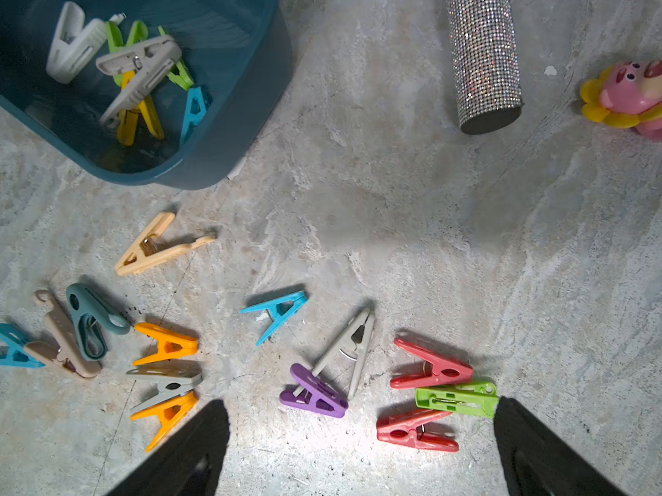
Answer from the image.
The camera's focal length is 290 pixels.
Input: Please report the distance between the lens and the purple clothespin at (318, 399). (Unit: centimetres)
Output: Roughly 21.1 cm from the viewpoint.
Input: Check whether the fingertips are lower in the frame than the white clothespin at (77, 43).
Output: Yes.
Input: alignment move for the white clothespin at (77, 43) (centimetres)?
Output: 21.9 cm left and 12.3 cm up should do it.
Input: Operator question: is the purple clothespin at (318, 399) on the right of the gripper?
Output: No
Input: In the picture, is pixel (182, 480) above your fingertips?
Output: No.
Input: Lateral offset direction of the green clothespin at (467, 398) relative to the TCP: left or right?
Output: Right for the green clothespin at (467, 398).
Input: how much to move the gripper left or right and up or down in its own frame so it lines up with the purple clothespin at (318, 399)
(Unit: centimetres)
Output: The alignment correction needed for the purple clothespin at (318, 399) in the tool frame is 2.6 cm left and 9.7 cm down.
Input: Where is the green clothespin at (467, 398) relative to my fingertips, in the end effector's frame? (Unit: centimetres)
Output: The TCP reaches the green clothespin at (467, 398) after a tool-frame translation of 7.3 cm right, 7.5 cm down and 6.7 cm forward.
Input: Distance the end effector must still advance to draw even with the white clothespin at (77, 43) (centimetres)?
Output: Something like 20.7 cm.
